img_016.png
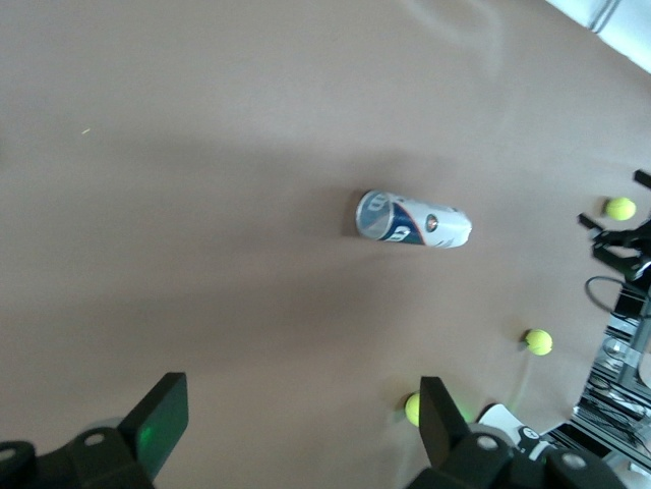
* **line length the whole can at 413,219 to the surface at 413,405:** 17.7 inches
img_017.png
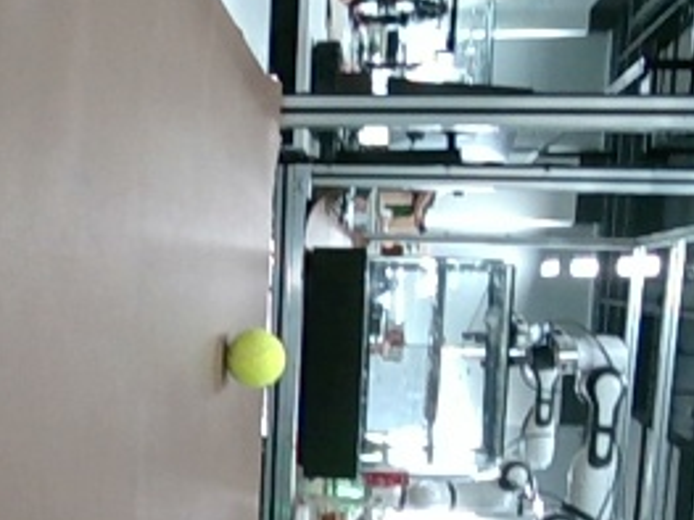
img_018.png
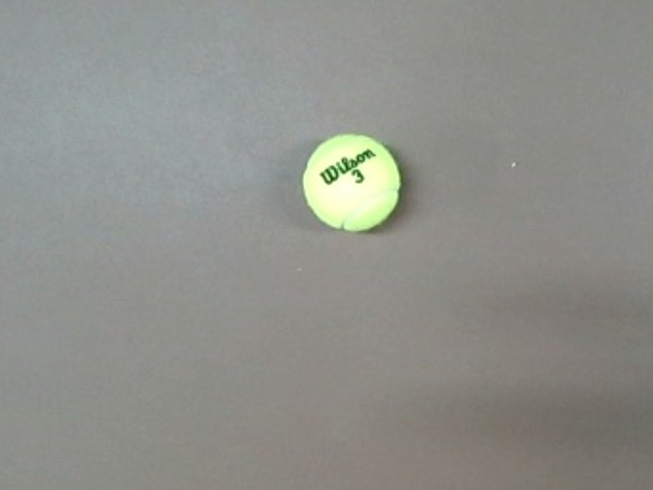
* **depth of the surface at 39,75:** 23.8 inches
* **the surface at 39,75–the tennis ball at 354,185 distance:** 10.3 inches
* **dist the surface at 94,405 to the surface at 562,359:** 15.0 inches
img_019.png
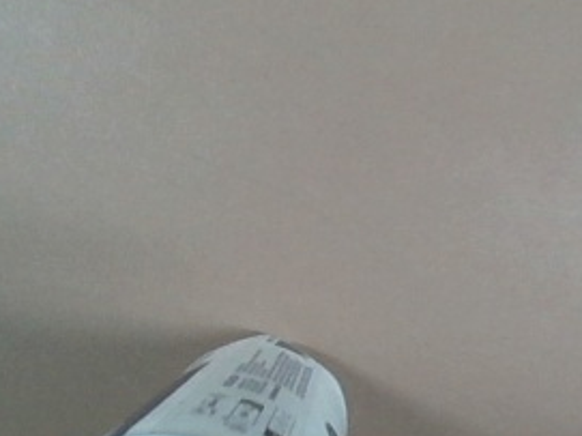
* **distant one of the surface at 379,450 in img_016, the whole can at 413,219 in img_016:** the surface at 379,450 in img_016
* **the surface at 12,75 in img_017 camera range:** 19.0 inches
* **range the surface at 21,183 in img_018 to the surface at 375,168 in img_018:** 11.1 inches
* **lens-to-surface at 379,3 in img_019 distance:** 14.9 inches
